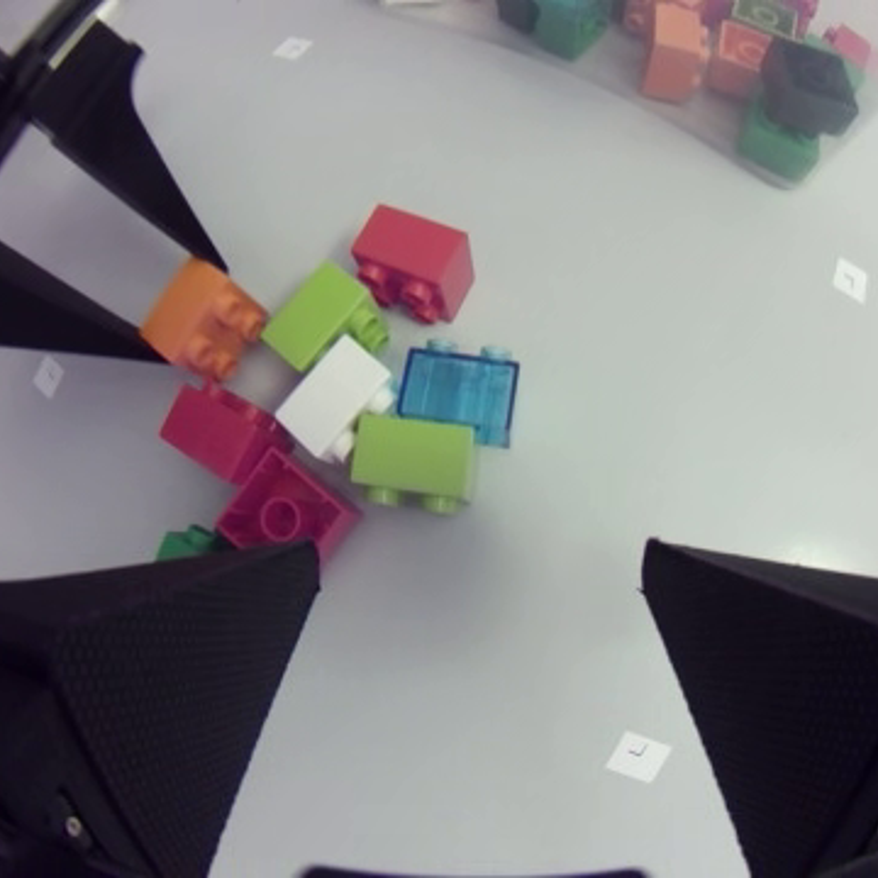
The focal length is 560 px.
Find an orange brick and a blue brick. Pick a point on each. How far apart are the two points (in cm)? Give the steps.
Orange brick: at (203, 325), depth ≈ 15.2 cm
Blue brick: at (457, 386), depth ≈ 15.2 cm
Gap across the image ≈ 8.0 cm
Depth gap = 15.2 - 15.2 = 0.0 cm
Distance = √(gap across the image² + depth gap²) = √(8.0² + 0.0²) = 8.0 cm
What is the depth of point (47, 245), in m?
0.21
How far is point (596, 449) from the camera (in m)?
0.18
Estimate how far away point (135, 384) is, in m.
0.19
